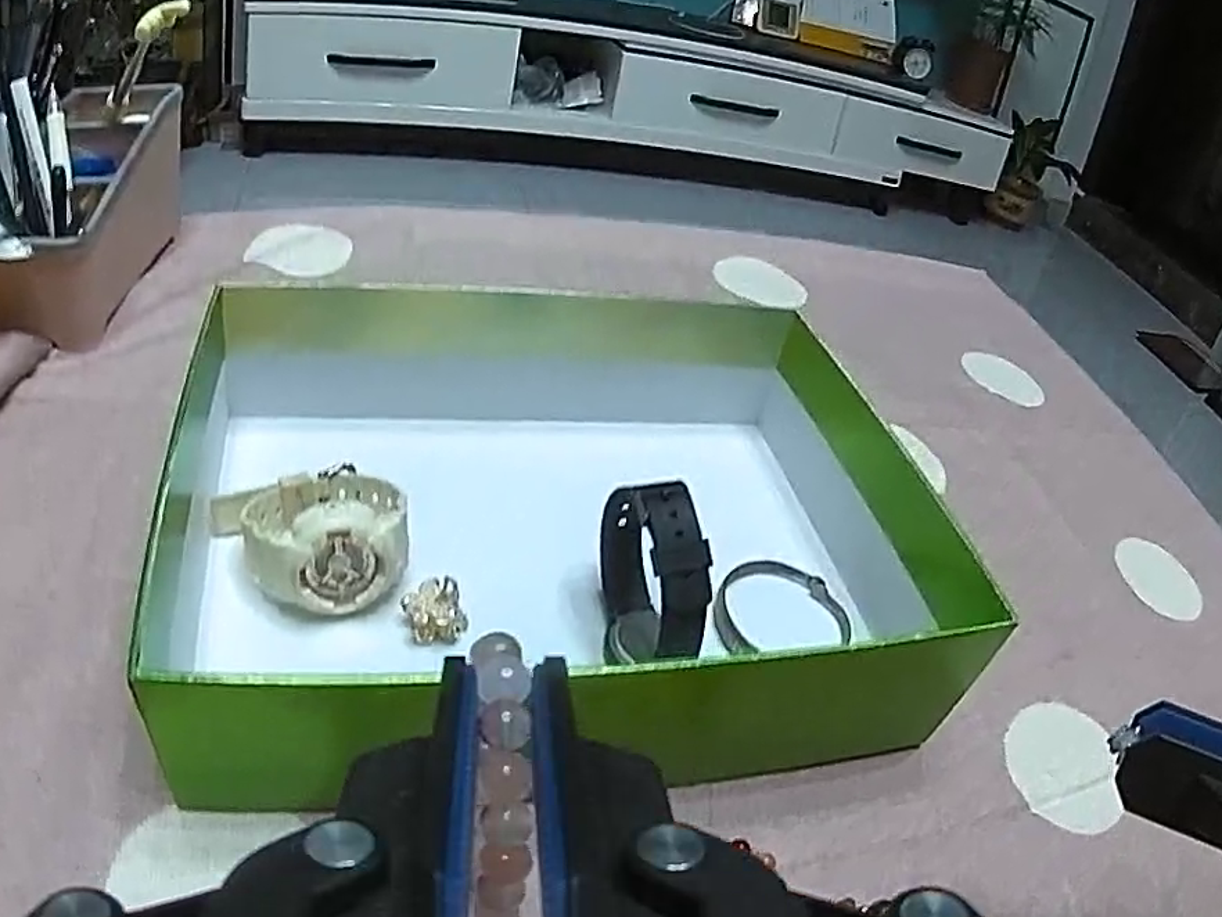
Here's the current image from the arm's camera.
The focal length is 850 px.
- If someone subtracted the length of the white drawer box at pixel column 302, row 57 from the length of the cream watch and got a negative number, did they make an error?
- no
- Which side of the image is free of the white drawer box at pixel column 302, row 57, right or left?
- right
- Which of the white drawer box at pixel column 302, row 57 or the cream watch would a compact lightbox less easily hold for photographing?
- the white drawer box
